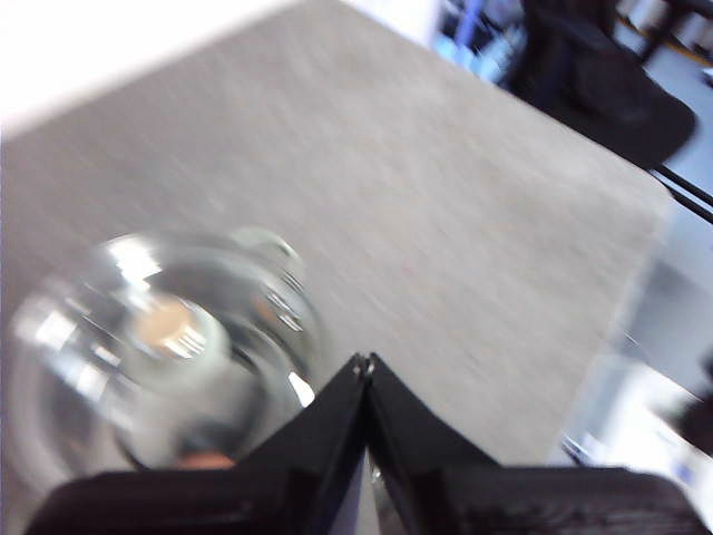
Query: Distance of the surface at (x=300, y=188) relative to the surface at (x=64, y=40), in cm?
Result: about 36.3 centimetres
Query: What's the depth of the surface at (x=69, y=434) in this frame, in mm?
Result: about 373 millimetres
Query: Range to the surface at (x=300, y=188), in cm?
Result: about 71.0 centimetres
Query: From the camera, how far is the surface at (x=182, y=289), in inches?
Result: about 18.3 inches
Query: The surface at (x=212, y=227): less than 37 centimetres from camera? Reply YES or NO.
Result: NO
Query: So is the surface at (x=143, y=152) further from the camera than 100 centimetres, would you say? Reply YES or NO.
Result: NO
